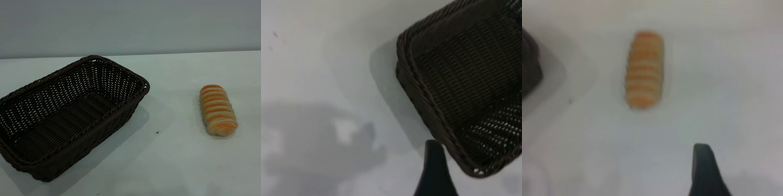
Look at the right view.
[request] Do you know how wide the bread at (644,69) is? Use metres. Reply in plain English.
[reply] It measures about 0.064 m.
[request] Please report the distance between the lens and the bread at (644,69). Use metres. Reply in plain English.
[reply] The depth is 0.410 m.
